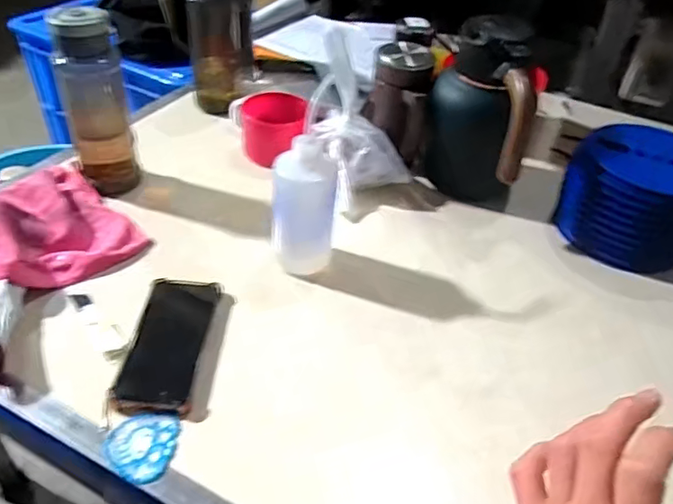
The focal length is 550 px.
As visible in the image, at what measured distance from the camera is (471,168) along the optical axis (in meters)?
0.787

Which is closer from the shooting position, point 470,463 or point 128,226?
point 470,463

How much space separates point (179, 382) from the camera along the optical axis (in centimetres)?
52.0

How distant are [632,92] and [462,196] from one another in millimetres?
812

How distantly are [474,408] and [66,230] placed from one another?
19.55 inches

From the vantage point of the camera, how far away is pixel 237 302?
620 mm

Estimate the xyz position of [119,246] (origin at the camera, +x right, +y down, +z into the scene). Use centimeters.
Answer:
(-26.3, -0.7, 66.8)

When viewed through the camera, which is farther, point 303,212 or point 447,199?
point 447,199

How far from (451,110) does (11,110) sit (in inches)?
70.70

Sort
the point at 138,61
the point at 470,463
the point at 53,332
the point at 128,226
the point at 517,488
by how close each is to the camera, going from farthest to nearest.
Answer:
the point at 138,61 → the point at 128,226 → the point at 53,332 → the point at 470,463 → the point at 517,488

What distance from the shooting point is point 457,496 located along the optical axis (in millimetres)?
481

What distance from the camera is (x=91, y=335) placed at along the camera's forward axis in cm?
55.8

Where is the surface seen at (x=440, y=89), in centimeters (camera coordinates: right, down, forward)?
(14.1, -22.0, 75.0)

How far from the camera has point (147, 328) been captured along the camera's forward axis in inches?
21.88

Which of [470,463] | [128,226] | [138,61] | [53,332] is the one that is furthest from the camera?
[138,61]

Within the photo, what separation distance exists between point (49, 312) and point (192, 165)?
1.068 feet

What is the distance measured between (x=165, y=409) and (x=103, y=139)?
0.388 metres

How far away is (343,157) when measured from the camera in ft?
2.563

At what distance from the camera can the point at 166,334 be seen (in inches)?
21.82

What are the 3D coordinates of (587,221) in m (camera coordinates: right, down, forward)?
(0.326, -0.039, 0.716)

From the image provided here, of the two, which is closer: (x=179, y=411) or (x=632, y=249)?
(x=179, y=411)

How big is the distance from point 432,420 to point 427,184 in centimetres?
39.7

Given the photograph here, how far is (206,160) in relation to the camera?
0.837 meters
